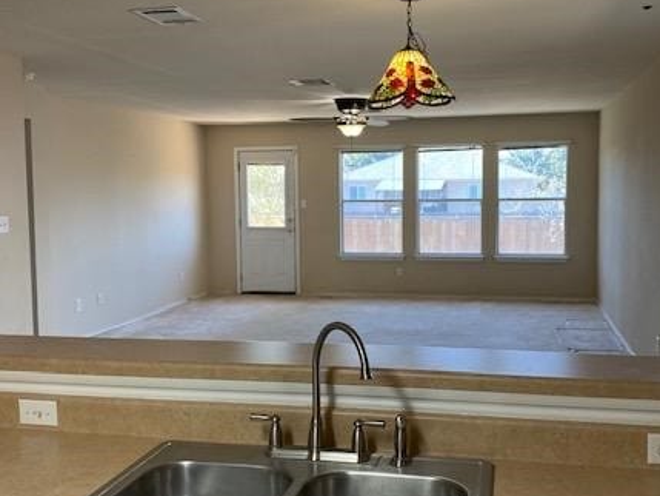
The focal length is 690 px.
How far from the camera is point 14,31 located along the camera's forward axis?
4.17 m

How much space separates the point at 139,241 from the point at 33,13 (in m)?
4.74

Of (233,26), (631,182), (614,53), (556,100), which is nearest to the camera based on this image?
(233,26)

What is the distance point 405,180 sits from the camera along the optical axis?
375 inches

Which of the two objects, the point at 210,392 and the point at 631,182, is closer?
the point at 210,392

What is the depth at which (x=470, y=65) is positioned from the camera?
5301mm

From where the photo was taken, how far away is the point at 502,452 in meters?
1.60

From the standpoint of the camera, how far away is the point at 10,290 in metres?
4.76

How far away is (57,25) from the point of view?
4.05 meters

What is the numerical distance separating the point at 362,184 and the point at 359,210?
0.37 metres

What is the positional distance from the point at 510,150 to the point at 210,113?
12.9ft

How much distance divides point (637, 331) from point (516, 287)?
11.3 feet

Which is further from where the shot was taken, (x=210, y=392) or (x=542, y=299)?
(x=542, y=299)

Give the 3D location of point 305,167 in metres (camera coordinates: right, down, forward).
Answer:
(-0.35, -1.15, 9.90)

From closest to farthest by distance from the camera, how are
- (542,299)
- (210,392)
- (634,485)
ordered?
1. (634,485)
2. (210,392)
3. (542,299)

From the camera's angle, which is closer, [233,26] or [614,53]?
[233,26]

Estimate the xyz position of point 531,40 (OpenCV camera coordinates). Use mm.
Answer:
(1312, -1346, 4452)

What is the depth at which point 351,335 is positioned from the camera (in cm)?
150

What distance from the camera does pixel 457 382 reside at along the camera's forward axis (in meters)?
1.60

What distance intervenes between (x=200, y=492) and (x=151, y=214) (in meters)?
7.25

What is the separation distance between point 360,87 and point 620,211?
2865 mm

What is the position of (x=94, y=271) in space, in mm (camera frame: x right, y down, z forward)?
(-2462, 250, 7353)

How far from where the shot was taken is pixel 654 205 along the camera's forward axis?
5069 mm
